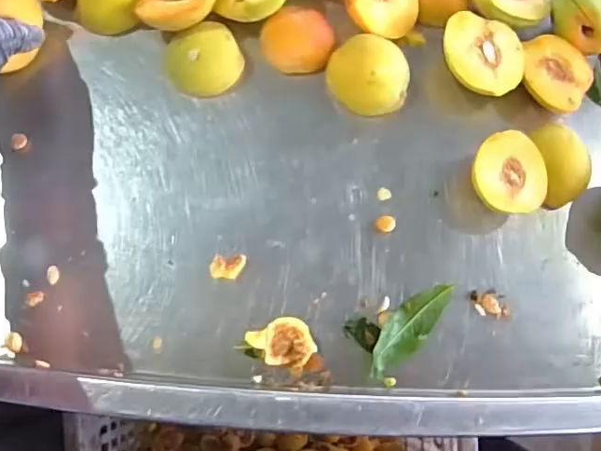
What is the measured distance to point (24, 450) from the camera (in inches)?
13.75

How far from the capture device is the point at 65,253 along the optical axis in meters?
0.358

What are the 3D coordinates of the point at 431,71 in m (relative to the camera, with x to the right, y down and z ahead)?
(0.099, -0.114, 0.409)

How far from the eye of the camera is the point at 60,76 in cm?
38.8

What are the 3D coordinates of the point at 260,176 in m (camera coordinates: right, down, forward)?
(-0.027, -0.033, 0.383)

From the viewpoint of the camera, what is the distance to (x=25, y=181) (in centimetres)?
36.6

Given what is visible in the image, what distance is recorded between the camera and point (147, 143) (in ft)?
1.250

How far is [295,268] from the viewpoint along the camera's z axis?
1.206 ft

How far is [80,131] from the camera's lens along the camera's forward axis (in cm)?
37.9

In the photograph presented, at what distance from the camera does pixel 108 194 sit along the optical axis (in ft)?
1.210

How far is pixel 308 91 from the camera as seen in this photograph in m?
0.400

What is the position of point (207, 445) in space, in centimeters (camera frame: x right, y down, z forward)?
(-10.0, 24.8, 60.8)
